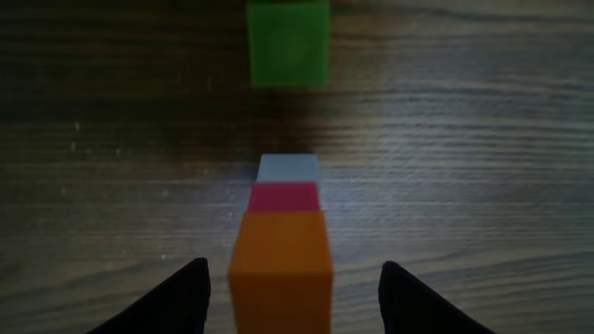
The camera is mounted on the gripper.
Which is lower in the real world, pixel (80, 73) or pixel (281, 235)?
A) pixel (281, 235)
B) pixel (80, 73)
B
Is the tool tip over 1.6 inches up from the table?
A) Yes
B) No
A
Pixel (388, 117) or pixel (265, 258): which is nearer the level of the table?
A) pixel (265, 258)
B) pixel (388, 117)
B
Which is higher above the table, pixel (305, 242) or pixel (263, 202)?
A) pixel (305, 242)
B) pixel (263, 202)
A
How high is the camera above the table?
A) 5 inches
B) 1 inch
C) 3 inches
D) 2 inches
A
